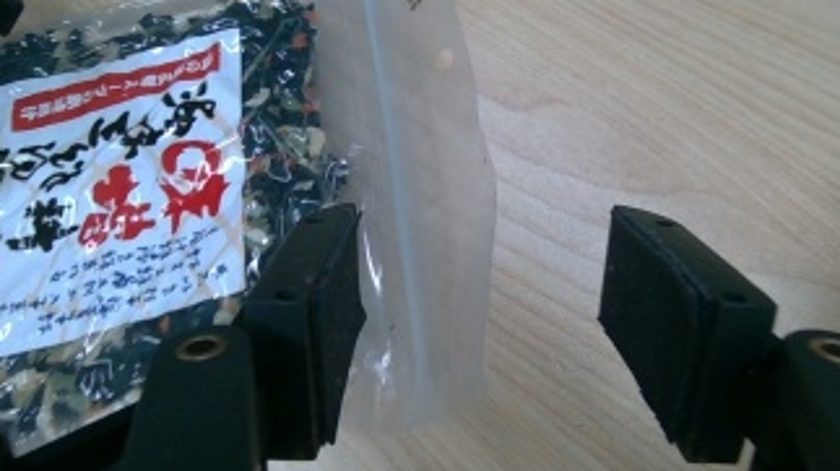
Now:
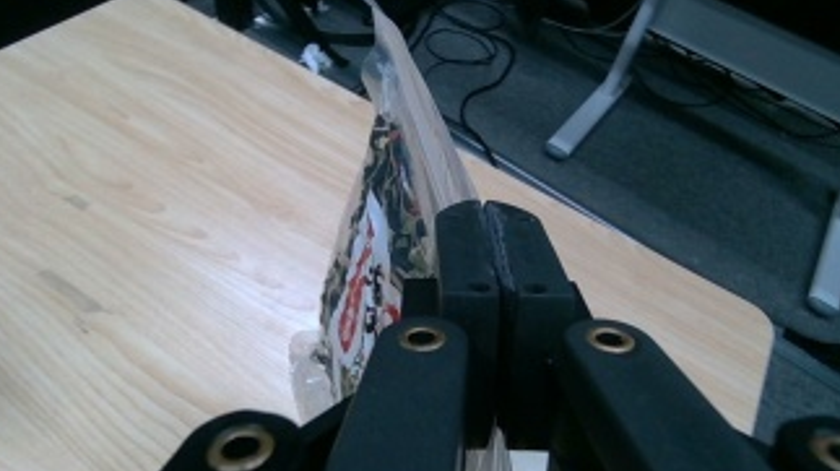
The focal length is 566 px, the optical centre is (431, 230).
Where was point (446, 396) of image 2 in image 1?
on the gripper
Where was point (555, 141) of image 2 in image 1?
out of view
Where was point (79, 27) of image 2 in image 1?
out of view
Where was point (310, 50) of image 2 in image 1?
out of view
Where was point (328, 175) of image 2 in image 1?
out of view
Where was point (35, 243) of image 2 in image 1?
out of view
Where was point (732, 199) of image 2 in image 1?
out of view
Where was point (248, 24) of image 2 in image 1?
out of view
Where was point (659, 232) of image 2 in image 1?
out of view
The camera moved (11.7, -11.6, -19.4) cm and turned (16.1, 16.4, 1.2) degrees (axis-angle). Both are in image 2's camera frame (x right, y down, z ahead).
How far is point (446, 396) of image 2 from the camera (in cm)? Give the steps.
Same point in image 1: it moves with the camera, so can't triangulate
Depth ≈ 6.4 cm
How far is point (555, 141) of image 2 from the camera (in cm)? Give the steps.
Same point in image 1: out of view, so can't triangulate
Depth ≈ 148.3 cm
